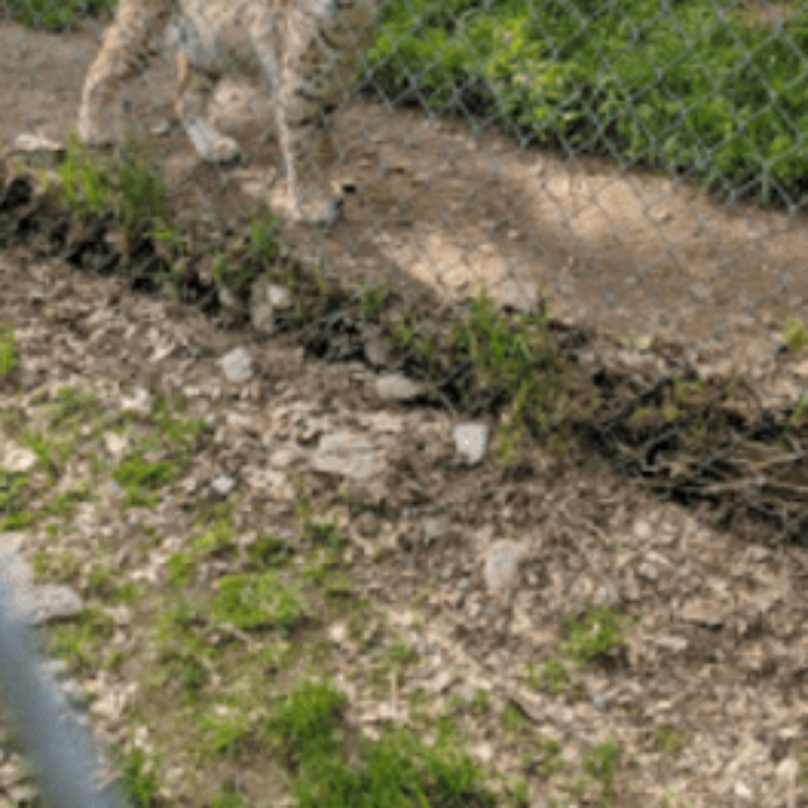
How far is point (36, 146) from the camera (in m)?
5.49
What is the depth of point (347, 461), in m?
4.05
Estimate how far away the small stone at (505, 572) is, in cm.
369.7
